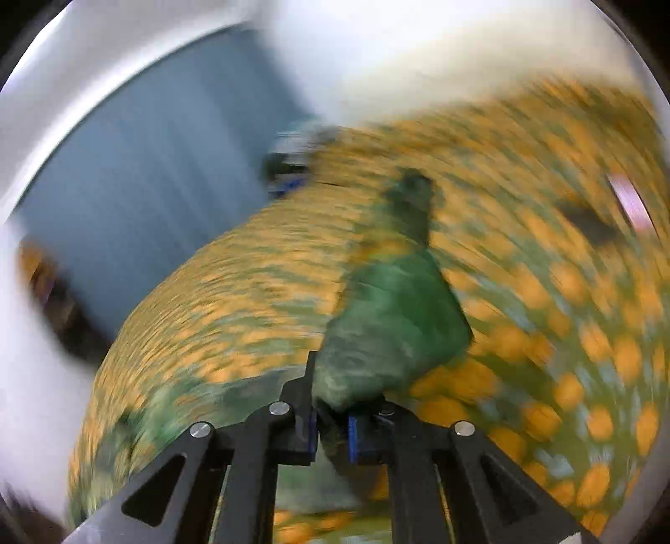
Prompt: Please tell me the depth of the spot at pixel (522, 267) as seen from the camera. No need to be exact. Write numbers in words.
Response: two hundred eighty-seven millimetres

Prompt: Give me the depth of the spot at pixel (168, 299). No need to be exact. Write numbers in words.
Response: one thousand forty-six millimetres

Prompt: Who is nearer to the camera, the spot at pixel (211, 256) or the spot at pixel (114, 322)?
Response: the spot at pixel (211, 256)

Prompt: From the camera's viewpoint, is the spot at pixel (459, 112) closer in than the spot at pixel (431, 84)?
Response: yes

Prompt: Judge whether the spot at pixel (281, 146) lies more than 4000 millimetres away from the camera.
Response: no

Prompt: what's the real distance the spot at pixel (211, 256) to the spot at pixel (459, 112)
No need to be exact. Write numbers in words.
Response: one thousand two hundred eighty-nine millimetres

